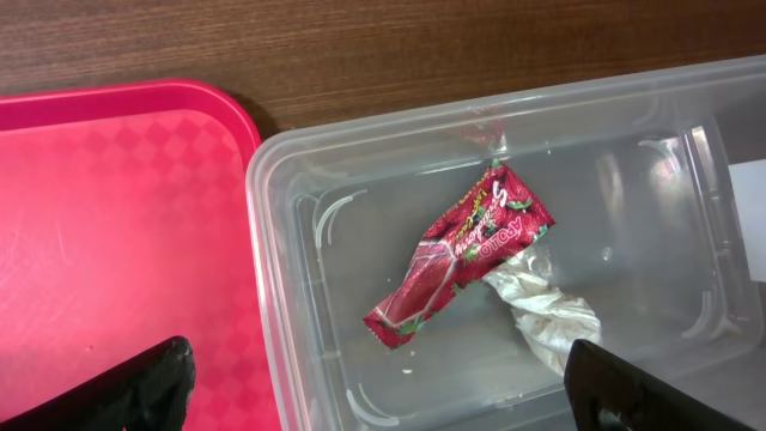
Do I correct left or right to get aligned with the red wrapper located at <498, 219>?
Right

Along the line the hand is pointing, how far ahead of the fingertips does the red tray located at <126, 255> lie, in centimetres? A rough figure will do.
About 12 centimetres

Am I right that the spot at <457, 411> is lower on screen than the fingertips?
Yes

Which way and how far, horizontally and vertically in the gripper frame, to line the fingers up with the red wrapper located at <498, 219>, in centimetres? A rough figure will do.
Right by 8 centimetres; down by 4 centimetres

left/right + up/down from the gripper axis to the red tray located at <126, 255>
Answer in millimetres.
Left by 150 millimetres; down by 46 millimetres

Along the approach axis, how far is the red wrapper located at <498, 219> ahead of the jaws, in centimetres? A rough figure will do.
About 16 centimetres

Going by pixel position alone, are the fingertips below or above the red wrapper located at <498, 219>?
Below

